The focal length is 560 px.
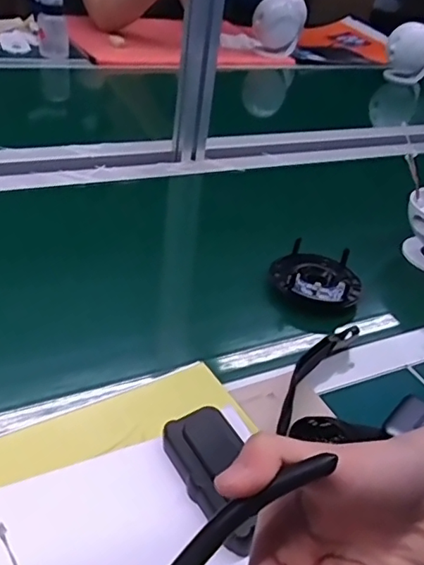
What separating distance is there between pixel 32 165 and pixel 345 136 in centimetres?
53.7

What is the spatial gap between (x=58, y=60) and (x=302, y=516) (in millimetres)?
1180

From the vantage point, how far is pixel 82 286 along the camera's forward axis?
1.036 m

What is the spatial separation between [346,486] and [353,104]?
4.782 ft

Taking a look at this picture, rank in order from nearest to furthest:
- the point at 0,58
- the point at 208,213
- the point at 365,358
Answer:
the point at 365,358 < the point at 208,213 < the point at 0,58

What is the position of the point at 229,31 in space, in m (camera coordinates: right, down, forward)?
(0.049, -0.680, 1.543)

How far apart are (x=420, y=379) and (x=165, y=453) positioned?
259mm

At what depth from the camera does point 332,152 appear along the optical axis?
958 millimetres

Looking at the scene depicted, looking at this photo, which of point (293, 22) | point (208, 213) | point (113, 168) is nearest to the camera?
point (113, 168)

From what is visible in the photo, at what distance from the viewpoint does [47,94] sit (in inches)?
48.85

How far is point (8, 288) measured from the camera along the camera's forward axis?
99.8cm

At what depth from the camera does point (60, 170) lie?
792 millimetres

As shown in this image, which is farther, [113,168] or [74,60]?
[74,60]

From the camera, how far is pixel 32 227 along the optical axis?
0.970 meters

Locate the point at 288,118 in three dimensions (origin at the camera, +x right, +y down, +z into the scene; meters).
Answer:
(0.213, -0.456, 1.577)

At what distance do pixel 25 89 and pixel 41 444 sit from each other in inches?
40.13

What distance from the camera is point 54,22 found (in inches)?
46.11

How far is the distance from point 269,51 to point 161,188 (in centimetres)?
71.7

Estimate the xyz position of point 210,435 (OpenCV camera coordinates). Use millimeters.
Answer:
(-1, 111, 400)

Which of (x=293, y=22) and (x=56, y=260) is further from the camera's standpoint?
(x=293, y=22)

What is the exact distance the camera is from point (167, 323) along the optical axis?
1.077 meters

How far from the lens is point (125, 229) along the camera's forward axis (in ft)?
3.255

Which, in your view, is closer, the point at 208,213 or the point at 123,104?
the point at 208,213
